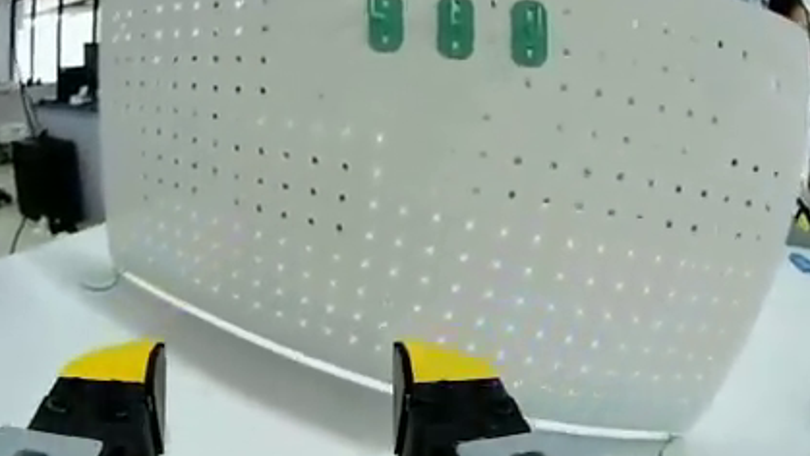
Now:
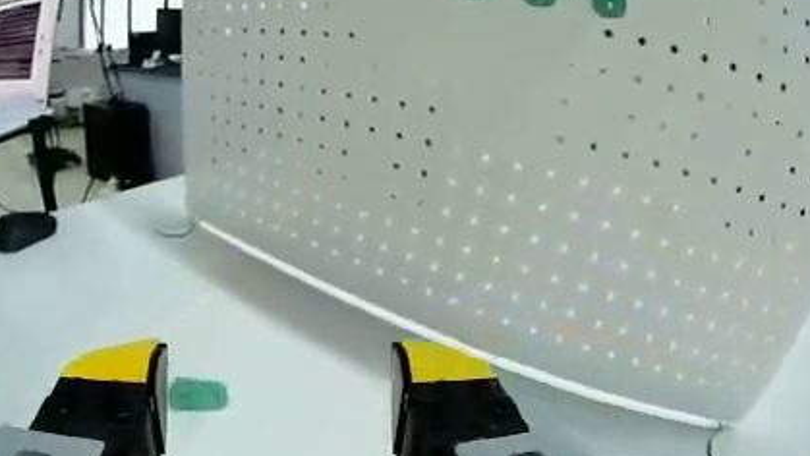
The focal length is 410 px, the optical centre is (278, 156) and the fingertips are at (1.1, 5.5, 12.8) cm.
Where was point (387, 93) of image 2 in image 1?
[300, 149]
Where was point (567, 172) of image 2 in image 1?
[486, 223]
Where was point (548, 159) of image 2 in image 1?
[466, 210]
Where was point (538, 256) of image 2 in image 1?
[460, 303]
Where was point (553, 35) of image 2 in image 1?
[470, 87]
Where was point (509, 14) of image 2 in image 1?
[424, 67]
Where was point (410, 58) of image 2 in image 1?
[323, 112]
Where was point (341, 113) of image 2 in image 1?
[255, 167]
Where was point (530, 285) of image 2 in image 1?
[455, 330]
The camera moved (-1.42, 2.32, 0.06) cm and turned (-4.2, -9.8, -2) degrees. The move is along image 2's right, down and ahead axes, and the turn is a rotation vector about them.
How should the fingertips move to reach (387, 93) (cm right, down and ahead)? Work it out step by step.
Match in image 1: (300, 149)
Lens distortion: too large to triangulate
Estimated depth ≈ 32.1 cm
Right of the camera ≈ 8.8 cm
Down from the camera ≈ -5.1 cm
Offset = (right, down, depth) − fingertips = (8.8, -5.1, 32.1) − (1.1, 5.5, 12.8) = (7.7, -10.6, 19.3) cm
If I closed now, would that point be between the fingertips? no
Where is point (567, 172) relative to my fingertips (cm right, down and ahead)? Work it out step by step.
Match in image 1: (486, 223)
Lens distortion: too large to triangulate
Estimated depth ≈ 23.4 cm
Right of the camera ≈ 20.1 cm
Down from the camera ≈ 1.2 cm
Offset = (right, down, depth) − fingertips = (20.1, 1.2, 23.4) − (1.1, 5.5, 12.8) = (19.0, -4.3, 10.6) cm
If I closed now, would that point be between the fingertips? no
